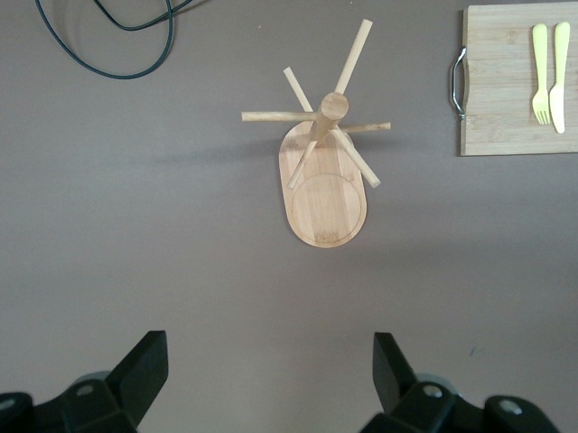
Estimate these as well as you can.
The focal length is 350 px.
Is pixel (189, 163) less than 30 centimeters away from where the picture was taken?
No
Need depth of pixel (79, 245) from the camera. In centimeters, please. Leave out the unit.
61.2
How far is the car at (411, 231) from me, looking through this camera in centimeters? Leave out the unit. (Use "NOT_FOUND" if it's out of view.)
NOT_FOUND
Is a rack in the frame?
Yes
